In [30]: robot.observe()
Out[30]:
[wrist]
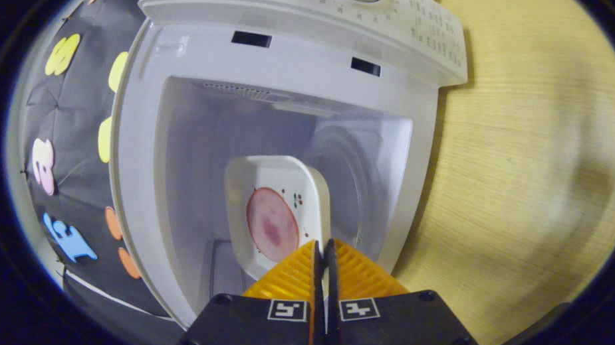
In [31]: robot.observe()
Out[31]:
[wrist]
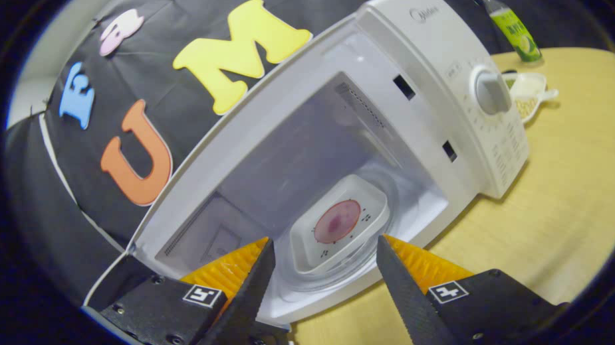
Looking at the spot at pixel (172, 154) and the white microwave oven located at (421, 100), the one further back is the spot at pixel (172, 154).
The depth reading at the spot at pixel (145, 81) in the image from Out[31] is 46.3 centimetres.
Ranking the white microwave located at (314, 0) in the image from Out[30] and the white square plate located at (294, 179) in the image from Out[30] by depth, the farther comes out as the white square plate.
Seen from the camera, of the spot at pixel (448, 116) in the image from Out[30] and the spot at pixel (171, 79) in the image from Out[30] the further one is the spot at pixel (448, 116) in the image from Out[30].
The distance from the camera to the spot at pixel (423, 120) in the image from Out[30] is 15.4 centimetres.
